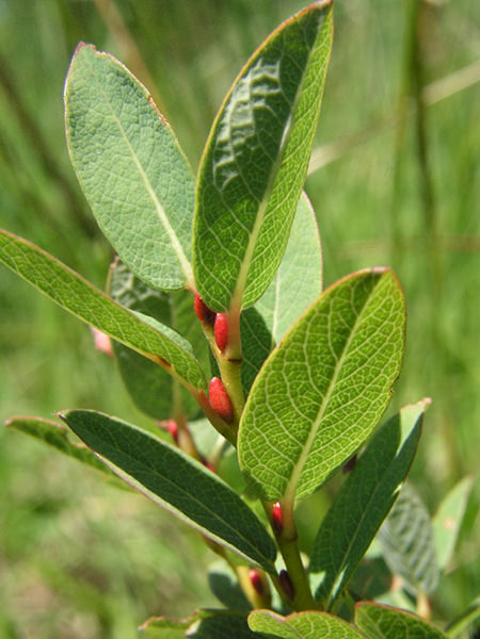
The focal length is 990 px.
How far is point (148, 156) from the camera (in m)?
0.12
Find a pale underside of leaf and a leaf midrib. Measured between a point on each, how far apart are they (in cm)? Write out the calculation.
Pale underside of leaf: at (129, 168), depth: about 12.5 cm
Leaf midrib: at (149, 190), depth: about 12.5 cm
Difference across the image: about 0.4 cm
Depth difference = 12.5 - 12.5 = 0.0 cm
Distance = sqrt(difference across the image^2 + depth difference^2) = sqrt(0.4^2 + 0.0^2) = 0.4 cm
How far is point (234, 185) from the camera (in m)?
0.11
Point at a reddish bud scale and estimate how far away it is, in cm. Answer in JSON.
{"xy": [220, 399], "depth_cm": 12.2}
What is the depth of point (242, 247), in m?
0.12
